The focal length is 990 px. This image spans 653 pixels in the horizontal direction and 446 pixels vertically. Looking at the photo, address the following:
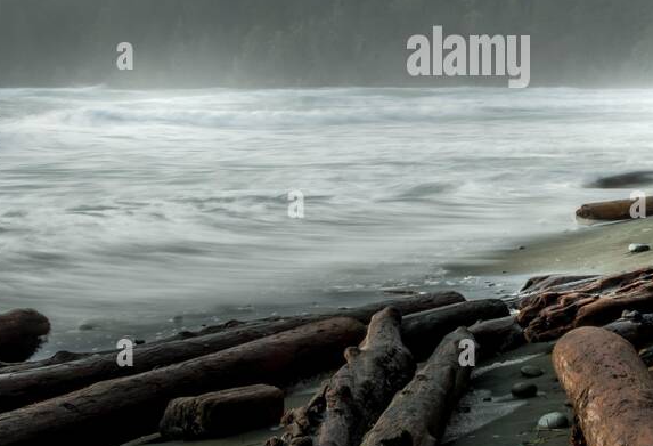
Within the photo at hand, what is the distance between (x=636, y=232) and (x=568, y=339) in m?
6.88

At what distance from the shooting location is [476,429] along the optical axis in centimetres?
514

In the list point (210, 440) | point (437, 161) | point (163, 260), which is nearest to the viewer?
point (210, 440)

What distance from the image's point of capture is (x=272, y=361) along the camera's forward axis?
6.71 m

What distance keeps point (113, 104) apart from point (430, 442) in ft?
159

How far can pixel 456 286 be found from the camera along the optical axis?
9981 mm

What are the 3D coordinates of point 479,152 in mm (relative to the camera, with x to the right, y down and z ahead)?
(4378, -2005, 28118)

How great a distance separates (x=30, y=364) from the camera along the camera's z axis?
6952 millimetres

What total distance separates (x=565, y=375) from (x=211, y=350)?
2683 mm

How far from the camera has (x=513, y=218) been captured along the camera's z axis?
15.6 m

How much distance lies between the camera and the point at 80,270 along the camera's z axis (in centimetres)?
1304

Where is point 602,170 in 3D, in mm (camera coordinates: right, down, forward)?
(6034, -1113, 21164)

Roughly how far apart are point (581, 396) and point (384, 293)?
207 inches

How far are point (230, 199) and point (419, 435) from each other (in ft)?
50.0

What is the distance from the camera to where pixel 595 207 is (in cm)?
1414

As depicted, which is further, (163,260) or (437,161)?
(437,161)

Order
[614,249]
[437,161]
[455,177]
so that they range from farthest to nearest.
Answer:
1. [437,161]
2. [455,177]
3. [614,249]

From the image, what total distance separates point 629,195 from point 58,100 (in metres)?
43.5

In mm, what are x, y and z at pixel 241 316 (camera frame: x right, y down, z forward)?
(-783, 869, 9779)

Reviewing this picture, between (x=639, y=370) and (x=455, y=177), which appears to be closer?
(x=639, y=370)

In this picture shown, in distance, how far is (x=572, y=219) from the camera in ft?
48.2

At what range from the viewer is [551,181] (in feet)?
66.2

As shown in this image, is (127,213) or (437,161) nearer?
(127,213)
